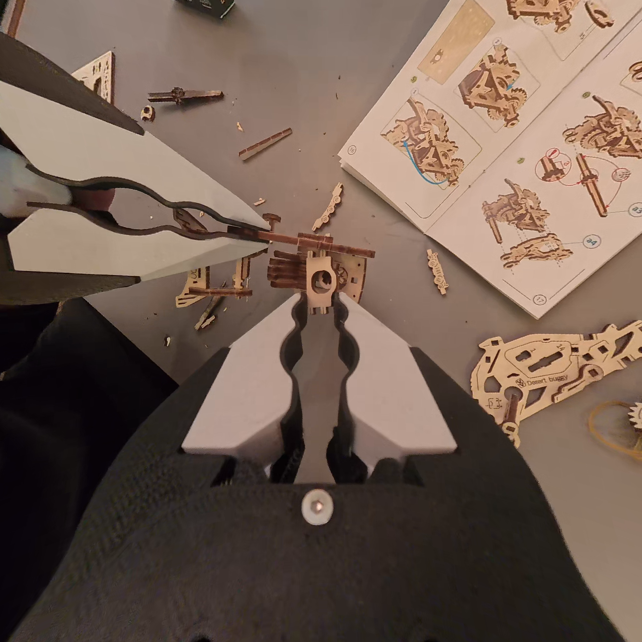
**Which of the spot at <459, 130> or the spot at <270, 104> is the shorter distance from the camera?**
spot at <459, 130>

**distance camera the spot at <65, 243>
[inches] Number only.**
4.2

**Please give distance of the spot at <459, 130> from the spot at <387, 388>. [inches] Number only.**
7.3

**does the spot at <492, 45> sit closer to the lens than the spot at <387, 388> does
(yes/no)**
no

**Tell me how far it is between the spot at <413, 440> and the spot at <369, 459>. [inches] Number only.**
0.6

